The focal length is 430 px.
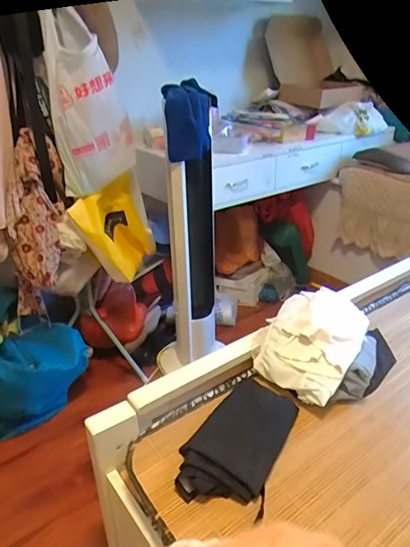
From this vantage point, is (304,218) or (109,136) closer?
(109,136)

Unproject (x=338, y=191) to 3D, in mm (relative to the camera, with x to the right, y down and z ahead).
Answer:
(644, -396, 2093)

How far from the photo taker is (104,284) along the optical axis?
1.63 meters

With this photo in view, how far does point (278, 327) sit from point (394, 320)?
44.6 centimetres

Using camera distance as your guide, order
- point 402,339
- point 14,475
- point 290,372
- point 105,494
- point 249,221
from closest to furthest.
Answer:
point 105,494 → point 290,372 → point 402,339 → point 14,475 → point 249,221

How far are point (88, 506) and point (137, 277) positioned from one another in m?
0.93

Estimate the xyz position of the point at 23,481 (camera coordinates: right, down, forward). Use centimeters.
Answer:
(-56.7, 65.0, 135.4)

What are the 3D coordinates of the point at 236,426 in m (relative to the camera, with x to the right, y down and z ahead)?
(0.066, 0.319, 0.907)

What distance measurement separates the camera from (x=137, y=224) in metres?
1.51

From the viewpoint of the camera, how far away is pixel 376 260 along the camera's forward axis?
2.04 m

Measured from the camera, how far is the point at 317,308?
1.09 metres

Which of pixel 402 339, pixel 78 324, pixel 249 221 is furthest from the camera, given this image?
pixel 249 221

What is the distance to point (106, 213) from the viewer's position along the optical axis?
4.647 ft

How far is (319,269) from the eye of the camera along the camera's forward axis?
7.503 feet

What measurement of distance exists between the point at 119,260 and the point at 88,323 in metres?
0.42

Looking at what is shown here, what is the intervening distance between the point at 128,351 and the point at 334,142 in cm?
126.6

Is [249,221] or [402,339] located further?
[249,221]

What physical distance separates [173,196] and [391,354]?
2.662 feet

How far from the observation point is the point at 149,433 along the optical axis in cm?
92.0

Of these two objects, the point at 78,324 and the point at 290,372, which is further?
the point at 78,324

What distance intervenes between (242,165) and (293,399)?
1.03 m

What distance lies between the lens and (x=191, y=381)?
100.2 cm

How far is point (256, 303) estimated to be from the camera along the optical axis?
2268 millimetres
